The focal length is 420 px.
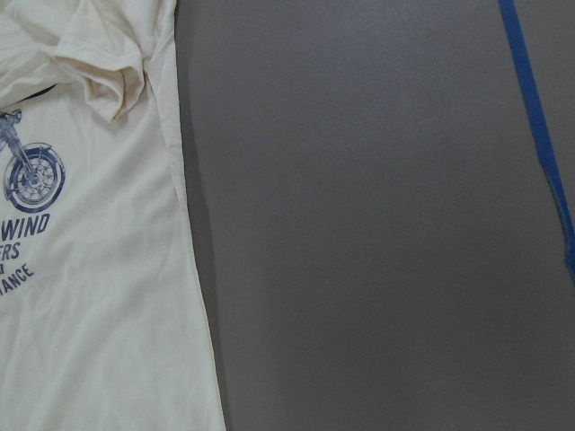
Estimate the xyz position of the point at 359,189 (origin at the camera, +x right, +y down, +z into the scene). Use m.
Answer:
(0.064, -0.022, 0.374)

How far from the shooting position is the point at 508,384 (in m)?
0.33

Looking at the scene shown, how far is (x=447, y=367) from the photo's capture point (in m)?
0.34

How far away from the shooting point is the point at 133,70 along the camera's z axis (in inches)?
16.98

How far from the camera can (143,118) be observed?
1.418 feet

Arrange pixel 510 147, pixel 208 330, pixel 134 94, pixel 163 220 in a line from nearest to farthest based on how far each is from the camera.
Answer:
pixel 510 147 < pixel 208 330 < pixel 163 220 < pixel 134 94

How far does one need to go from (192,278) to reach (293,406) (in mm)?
145

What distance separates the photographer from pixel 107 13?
1.422 feet

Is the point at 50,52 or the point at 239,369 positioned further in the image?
the point at 50,52

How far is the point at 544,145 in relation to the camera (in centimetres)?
34.3

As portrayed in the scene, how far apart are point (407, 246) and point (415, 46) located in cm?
18.3

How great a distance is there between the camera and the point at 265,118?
0.41 metres

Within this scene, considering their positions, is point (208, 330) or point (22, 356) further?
point (22, 356)

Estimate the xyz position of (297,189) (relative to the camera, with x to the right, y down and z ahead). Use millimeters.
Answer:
(9, -23, 388)

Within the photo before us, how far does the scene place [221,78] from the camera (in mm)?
421

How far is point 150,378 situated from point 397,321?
229mm

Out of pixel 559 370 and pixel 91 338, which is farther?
pixel 91 338

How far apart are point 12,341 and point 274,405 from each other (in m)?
0.27

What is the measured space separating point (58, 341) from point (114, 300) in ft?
0.23

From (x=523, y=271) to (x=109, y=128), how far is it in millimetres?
415

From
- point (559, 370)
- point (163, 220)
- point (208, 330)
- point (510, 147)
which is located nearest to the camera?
point (559, 370)

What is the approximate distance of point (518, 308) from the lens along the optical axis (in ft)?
1.08

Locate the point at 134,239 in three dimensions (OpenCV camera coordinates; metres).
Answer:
(-0.151, 0.025, 0.407)
